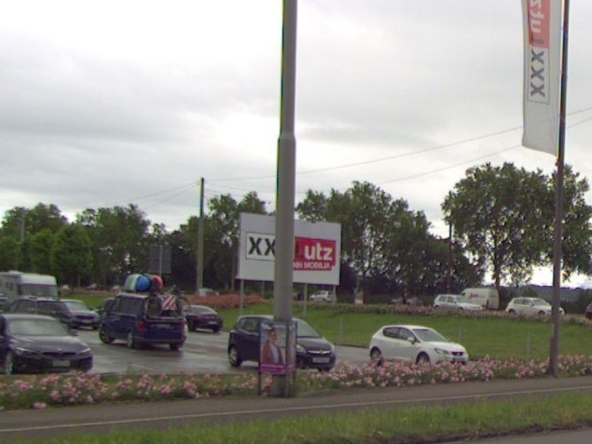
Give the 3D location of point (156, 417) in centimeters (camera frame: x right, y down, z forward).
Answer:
(-193, 264, 1278)

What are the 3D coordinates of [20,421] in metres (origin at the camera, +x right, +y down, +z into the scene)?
(-3.61, 2.57, 12.38)

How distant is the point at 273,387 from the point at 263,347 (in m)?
0.69

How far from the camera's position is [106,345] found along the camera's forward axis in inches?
1369

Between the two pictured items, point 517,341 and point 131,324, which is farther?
point 517,341

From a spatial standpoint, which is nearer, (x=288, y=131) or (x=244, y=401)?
(x=244, y=401)

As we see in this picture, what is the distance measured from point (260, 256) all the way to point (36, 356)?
40.0 meters

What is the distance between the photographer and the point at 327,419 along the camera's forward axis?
37.3 ft

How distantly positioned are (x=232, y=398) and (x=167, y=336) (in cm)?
1955

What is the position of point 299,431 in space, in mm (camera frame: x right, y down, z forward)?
(44, 2448, 10806)

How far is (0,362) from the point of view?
22.1 meters

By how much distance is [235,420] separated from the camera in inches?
444

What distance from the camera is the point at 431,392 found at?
16339 millimetres

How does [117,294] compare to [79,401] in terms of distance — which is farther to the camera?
[117,294]

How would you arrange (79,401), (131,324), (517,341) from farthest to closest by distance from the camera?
(517,341)
(131,324)
(79,401)

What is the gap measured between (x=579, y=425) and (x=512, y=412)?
1.07 m

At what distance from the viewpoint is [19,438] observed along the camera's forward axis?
33.4 ft

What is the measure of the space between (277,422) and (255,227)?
4942cm

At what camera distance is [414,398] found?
15207 millimetres

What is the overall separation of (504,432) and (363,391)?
4.58m

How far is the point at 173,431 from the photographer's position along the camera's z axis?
10379 mm

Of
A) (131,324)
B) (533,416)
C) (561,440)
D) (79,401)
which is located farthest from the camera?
(131,324)

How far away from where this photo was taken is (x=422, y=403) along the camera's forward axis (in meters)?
13.2
